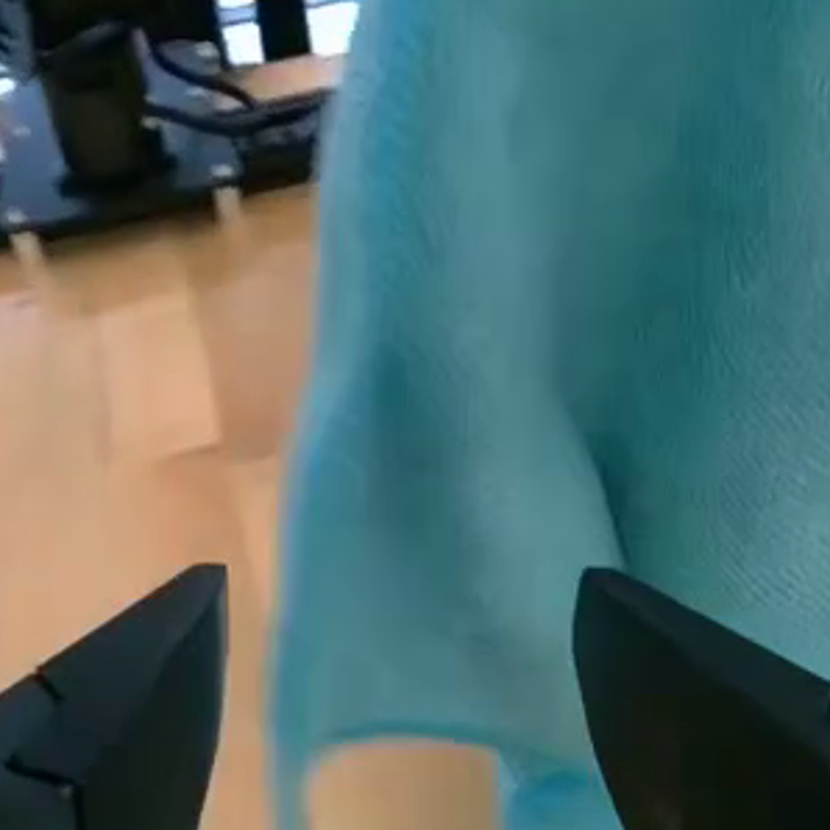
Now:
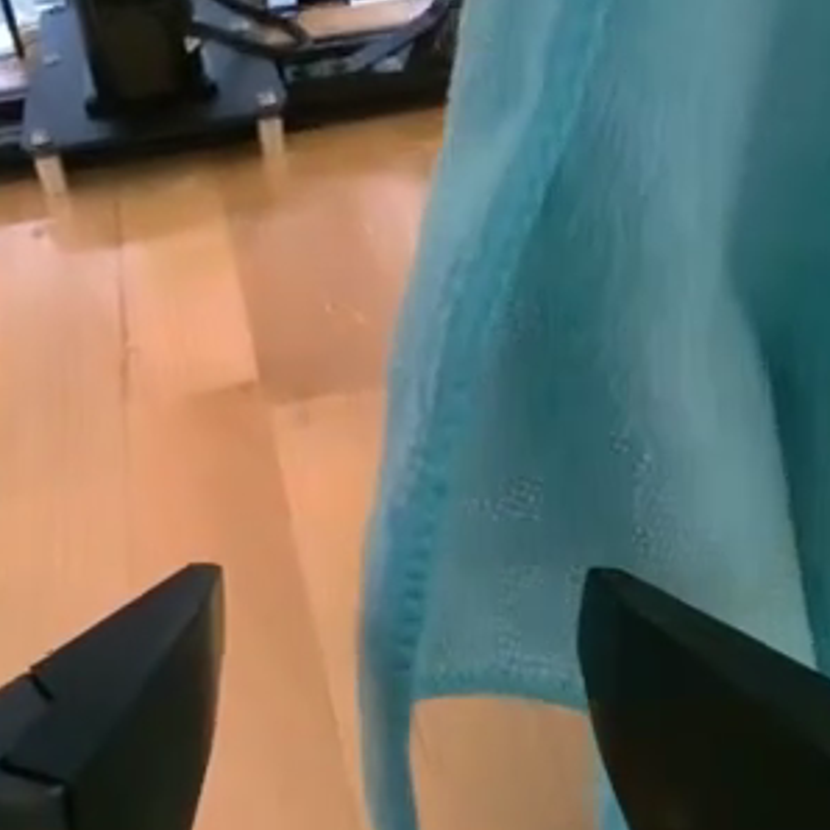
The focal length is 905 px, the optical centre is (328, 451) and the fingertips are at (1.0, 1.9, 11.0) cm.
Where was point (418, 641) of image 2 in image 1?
[320, 696]
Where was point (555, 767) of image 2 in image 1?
[455, 799]
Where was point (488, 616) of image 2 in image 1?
[385, 671]
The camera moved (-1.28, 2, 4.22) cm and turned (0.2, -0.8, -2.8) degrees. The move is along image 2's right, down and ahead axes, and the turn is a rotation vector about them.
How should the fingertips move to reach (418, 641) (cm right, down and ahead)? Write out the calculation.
Match in image 1: (320, 696)
Lens distortion: small
Corrected for the turn = (320, 696) rotated by (-0.2, 0.8, 2.8) degrees = (321, 699)
Shift in x = 321 − 418 = -97 px
Pixels from centre = 321 − 328 = -7 px
Depth = (focal length × move right − pixels from centre × move ahead) ÷ shift = (905 × (-1.28) − (-7) × 4.22) ÷ (-97) = (-1158.4 − (-29.54)) ÷ (-97) = -1128.86 ÷ (-97) = 11.6 cm
Right of the camera = (x − centre x) × depth ÷ focal length = (418 − 328) × 11.6 ÷ 905 = 1.2 cm
Down from the camera = (y − centre y) × depth ÷ focal length = (641 − 451) × 11.6 ÷ 905 = 2.4 cm
From the fingertips = (right, down, depth) − fingertips = (1.2, 2.4, 11.6) − (1.0, 1.9, 11.0) = (0.2, 0.5, 0.6) cm
Between the fingers? yes
